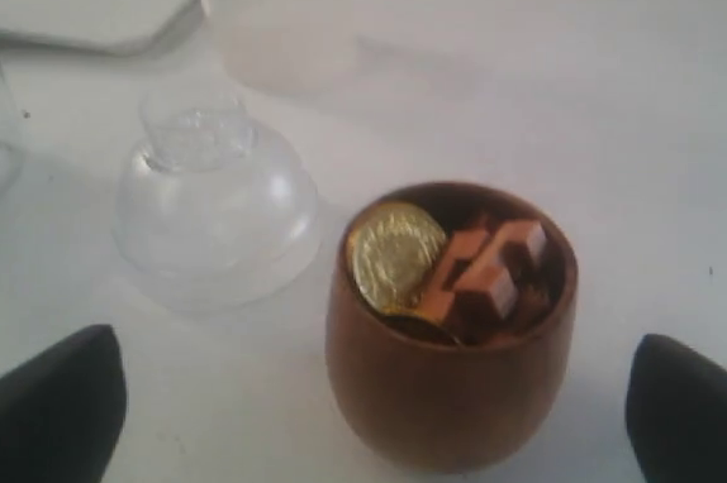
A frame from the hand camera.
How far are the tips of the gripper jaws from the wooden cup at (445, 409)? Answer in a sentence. From the fingertips, the distance to the wooden cup at (445, 409) comes to 0.047 m.
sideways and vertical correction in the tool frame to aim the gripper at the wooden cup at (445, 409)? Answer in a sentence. Aligning the claw with the wooden cup at (445, 409) in the gripper's frame takes 0.018 m to the right and 0.027 m down.
